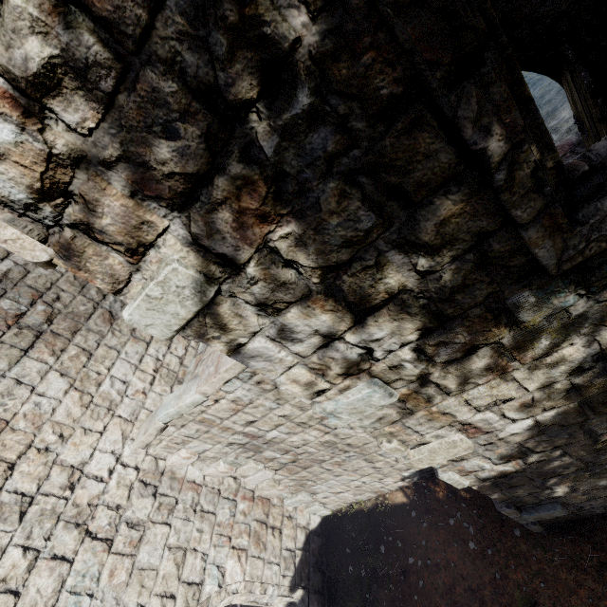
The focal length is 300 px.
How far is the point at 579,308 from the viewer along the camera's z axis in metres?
1.92

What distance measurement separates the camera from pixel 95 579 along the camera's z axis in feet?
15.9

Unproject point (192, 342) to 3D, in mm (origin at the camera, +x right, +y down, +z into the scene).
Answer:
(-3170, 1120, 8633)

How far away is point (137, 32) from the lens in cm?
107

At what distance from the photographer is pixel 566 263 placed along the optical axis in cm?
162

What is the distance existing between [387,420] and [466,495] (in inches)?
203

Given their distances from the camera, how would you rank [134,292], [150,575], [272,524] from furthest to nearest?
1. [272,524]
2. [150,575]
3. [134,292]

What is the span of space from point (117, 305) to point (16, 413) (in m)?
3.00

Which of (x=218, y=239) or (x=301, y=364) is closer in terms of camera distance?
(x=218, y=239)

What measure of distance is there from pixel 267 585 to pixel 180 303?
7.80 meters

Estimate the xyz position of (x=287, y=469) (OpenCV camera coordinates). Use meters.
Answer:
(-0.35, 3.67, 6.70)

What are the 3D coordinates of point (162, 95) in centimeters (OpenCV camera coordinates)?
(-55, -82, 119)

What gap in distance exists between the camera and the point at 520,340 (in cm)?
211

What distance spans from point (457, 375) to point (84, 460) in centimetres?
654

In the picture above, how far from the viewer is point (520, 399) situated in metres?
2.59

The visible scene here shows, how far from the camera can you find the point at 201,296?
1764mm

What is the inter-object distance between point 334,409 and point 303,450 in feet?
13.2

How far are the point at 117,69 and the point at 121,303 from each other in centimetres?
771

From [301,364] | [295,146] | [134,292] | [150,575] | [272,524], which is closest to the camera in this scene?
[295,146]

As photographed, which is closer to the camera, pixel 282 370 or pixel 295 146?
pixel 295 146

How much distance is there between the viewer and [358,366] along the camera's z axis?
229 centimetres

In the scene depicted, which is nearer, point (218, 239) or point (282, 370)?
point (218, 239)

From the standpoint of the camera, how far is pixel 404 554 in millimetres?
6559
